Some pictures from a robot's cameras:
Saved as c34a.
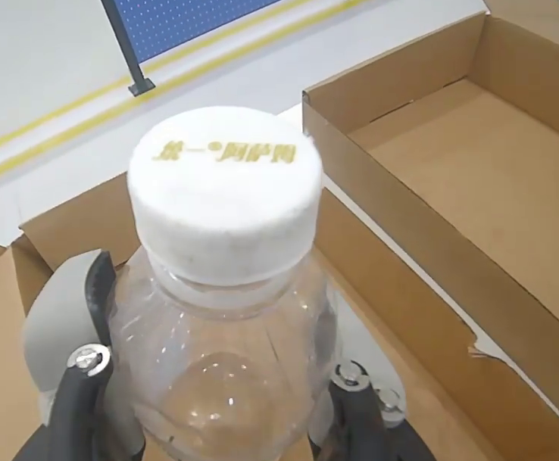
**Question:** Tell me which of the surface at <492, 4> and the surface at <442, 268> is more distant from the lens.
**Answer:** the surface at <492, 4>

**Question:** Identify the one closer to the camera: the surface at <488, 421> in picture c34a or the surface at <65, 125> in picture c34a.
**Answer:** the surface at <488, 421> in picture c34a

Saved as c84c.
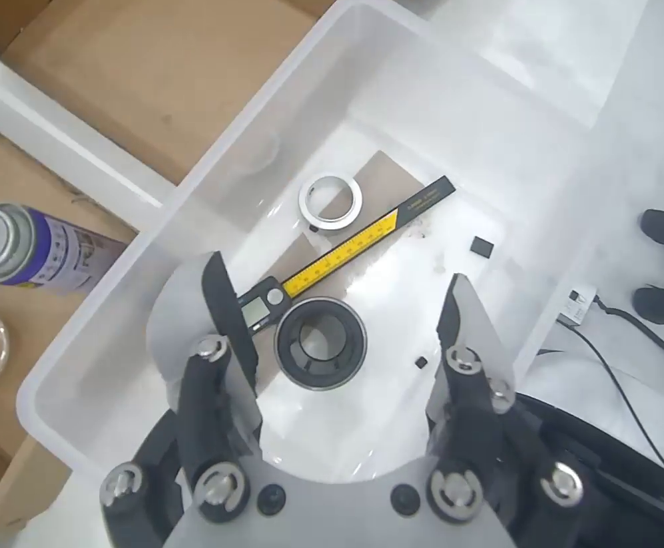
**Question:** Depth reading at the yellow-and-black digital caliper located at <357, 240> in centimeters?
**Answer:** 24.8cm

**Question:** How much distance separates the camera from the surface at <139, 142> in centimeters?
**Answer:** 26.7cm

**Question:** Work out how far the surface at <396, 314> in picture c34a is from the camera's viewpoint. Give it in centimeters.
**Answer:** 24.8cm

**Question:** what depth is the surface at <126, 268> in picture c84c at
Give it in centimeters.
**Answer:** 15.5cm

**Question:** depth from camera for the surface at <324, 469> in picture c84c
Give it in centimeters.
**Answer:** 22.9cm

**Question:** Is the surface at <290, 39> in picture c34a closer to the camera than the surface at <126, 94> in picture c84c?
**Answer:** no

